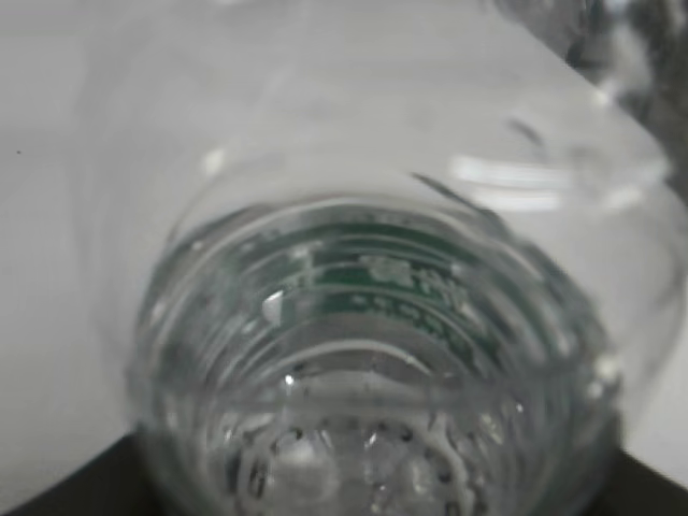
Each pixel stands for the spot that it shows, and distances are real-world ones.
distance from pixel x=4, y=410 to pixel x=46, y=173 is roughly 11.4 cm
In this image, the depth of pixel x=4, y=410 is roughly 18.6 cm.
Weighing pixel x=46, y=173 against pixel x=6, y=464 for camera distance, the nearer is pixel x=6, y=464.
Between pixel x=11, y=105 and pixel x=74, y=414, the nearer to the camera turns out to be pixel x=74, y=414.
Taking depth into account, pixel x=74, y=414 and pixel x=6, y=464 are 2.4 cm apart.
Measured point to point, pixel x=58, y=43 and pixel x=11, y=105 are 4.9 cm apart.
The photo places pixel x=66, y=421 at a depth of 18.6 cm.
